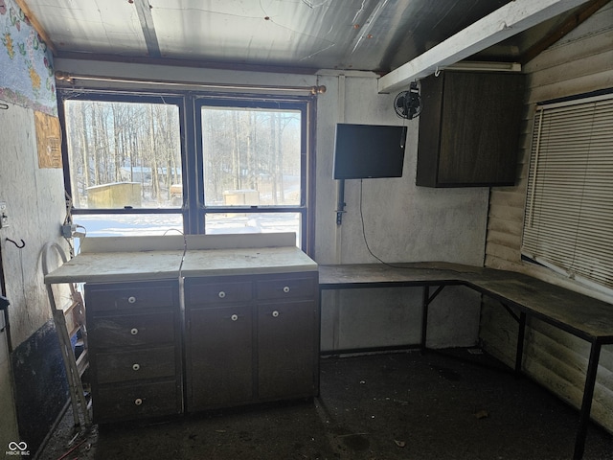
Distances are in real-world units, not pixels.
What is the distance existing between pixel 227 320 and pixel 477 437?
1654mm

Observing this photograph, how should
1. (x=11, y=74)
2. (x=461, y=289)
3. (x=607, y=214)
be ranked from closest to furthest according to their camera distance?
1. (x=11, y=74)
2. (x=607, y=214)
3. (x=461, y=289)

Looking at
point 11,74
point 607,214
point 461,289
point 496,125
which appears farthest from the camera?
point 461,289

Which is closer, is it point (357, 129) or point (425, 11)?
point (425, 11)

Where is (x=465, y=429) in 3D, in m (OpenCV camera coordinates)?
(0.97, 1.23, 2.33)

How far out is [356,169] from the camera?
2.82 meters

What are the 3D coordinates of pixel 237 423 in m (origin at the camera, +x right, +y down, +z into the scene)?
(-0.43, 1.20, 2.36)

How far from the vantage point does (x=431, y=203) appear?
324cm

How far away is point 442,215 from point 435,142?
0.72 metres

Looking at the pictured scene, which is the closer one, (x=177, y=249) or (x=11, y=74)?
(x=11, y=74)

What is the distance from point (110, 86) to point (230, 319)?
1788 mm

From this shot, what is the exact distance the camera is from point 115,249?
8.67 feet

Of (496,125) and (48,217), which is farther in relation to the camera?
(496,125)

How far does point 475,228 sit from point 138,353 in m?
2.81

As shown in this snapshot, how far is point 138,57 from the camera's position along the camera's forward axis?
2.60 metres

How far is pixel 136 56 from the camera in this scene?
2598 mm

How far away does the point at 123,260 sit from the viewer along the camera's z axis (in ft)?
7.92

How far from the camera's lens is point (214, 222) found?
2936 millimetres

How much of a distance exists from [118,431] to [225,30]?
254 centimetres

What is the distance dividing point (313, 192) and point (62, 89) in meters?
1.88

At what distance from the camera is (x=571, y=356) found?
8.44 ft

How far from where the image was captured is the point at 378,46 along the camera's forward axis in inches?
106

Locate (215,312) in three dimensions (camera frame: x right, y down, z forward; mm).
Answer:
(-553, 501, 2287)
